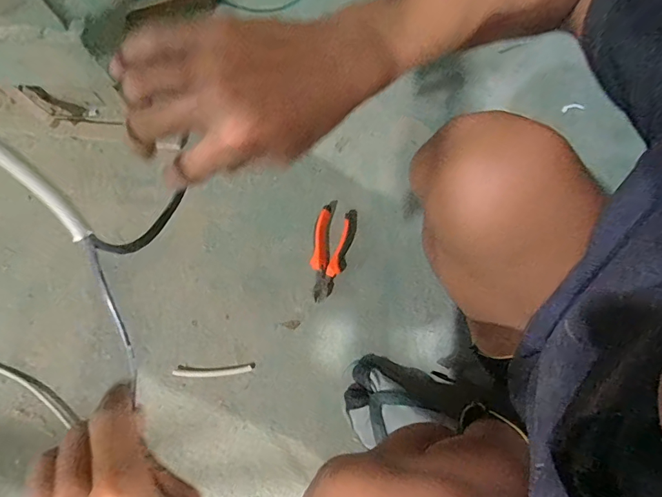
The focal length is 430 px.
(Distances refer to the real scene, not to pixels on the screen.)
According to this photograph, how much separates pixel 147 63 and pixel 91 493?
21.7 centimetres

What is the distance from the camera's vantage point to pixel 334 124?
0.264 m

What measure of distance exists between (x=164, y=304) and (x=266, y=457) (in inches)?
11.31

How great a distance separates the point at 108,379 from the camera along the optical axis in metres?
0.669

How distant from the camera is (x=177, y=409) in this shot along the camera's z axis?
25.86 inches

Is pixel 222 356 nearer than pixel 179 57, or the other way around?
pixel 179 57

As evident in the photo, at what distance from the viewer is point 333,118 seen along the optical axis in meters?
0.260

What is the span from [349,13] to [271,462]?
619 mm

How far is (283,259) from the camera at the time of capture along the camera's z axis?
2.367 ft

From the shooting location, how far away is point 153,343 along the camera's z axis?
67.7cm

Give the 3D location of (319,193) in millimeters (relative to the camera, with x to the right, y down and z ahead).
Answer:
(-19, -94, 732)

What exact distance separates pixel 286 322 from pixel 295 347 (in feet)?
0.138

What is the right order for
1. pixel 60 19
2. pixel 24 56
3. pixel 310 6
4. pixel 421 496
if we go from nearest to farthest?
pixel 421 496, pixel 60 19, pixel 24 56, pixel 310 6

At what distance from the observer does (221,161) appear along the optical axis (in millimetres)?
244

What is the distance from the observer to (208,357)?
676mm

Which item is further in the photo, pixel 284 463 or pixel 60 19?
pixel 284 463

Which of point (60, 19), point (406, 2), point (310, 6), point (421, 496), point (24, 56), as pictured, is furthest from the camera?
point (310, 6)

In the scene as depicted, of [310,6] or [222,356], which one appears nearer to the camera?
[222,356]

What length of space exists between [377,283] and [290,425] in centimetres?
26.0

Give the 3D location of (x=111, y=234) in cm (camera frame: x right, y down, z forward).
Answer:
(-36.7, -2.3, 71.4)

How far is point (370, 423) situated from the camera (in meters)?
0.607

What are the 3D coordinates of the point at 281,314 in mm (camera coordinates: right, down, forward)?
(-81, 108, 695)

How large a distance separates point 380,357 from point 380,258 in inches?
6.31
